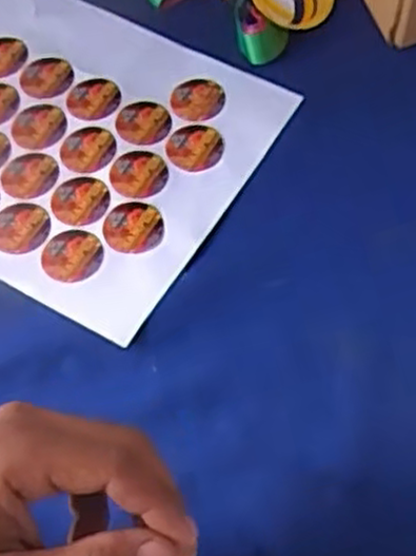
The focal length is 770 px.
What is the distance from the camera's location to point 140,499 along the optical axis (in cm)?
27.3

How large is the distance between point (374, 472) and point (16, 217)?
0.867 feet

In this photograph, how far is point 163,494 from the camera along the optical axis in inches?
11.11

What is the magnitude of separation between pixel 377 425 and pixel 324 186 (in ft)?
0.517

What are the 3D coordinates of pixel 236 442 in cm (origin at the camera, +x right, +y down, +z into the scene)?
(1.6, 8.9, 41.3)

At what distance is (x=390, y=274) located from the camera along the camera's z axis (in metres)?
0.458

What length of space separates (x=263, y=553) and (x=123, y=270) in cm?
18.1

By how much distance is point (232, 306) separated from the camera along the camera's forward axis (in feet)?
1.478

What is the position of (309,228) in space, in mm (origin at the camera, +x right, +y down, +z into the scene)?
(63, -30, 473)

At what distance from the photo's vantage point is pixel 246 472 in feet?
1.336

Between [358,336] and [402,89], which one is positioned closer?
[358,336]

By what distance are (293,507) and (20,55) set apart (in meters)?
0.362

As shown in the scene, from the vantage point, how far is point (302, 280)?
45.9cm

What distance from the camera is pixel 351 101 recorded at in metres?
0.514

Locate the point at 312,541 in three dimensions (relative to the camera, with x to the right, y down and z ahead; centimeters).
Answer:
(5.4, 13.7, 39.3)

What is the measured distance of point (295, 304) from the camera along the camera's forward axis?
453 mm

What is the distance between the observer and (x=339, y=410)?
0.420 m

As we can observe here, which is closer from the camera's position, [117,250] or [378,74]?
[117,250]

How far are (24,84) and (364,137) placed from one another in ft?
0.770

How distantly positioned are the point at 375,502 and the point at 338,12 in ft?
1.127
